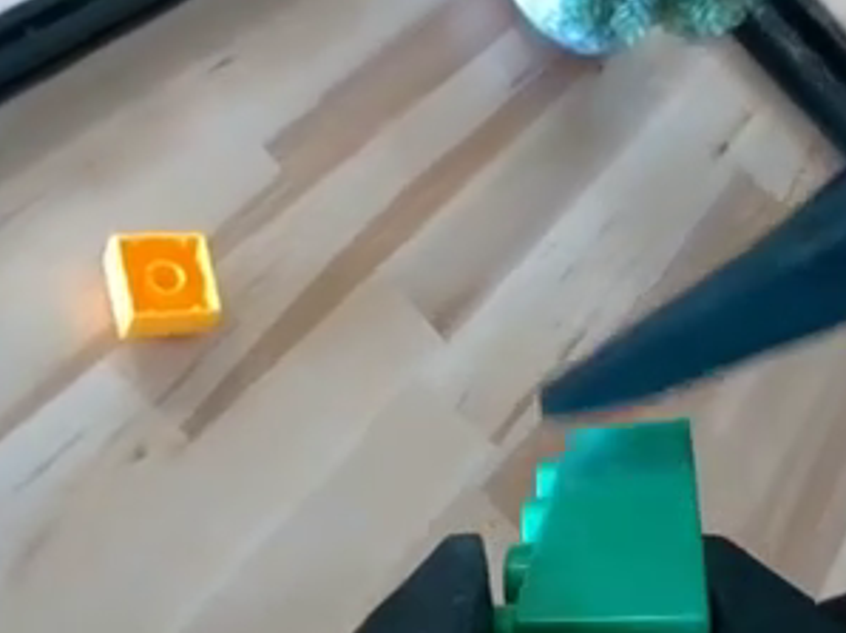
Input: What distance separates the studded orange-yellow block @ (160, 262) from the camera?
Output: About 0.335 meters
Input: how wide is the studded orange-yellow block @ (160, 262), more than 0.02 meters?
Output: Yes
